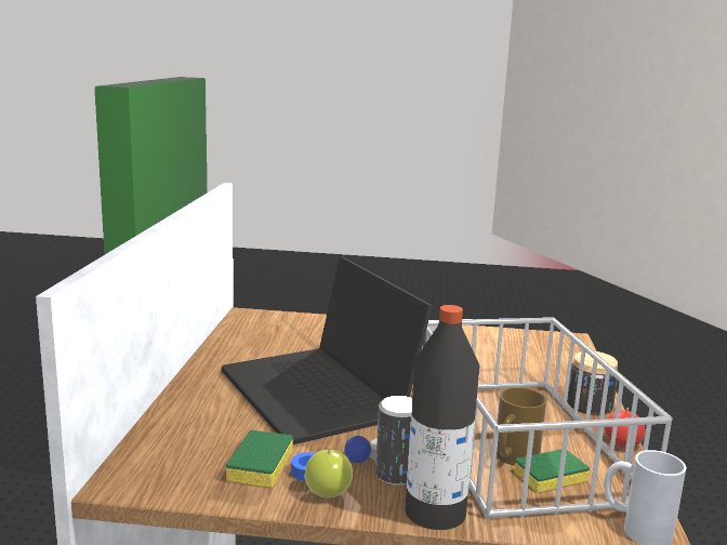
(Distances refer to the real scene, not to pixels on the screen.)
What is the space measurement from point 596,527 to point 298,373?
65.0 centimetres

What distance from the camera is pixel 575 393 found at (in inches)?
56.00

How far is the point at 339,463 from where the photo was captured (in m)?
1.106

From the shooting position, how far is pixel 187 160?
9.462 feet

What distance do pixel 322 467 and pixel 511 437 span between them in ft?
1.051

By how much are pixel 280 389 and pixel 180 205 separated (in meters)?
1.562

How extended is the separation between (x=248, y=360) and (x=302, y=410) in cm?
24.6

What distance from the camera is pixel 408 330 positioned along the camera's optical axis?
4.499 feet

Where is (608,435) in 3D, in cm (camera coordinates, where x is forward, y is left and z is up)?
(129.1, -41.5, -27.6)

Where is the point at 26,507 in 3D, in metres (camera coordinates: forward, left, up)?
(2.599, 1.144, -0.799)

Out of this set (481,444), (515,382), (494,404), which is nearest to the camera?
(481,444)

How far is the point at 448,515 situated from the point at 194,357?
736mm

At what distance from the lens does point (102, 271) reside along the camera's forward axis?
3.755 feet

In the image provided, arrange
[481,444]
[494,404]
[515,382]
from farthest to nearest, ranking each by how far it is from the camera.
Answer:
1. [515,382]
2. [494,404]
3. [481,444]

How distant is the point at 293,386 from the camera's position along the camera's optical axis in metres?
1.455

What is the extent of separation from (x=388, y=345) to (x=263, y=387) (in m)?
0.252

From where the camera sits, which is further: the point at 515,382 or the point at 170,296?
the point at 515,382

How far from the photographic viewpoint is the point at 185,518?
108.1 centimetres

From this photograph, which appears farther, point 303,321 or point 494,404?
point 303,321

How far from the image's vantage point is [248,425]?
1.326 metres

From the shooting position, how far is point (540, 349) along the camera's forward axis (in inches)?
67.52

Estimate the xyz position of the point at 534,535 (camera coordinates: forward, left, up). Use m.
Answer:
(1.056, -0.238, -0.365)
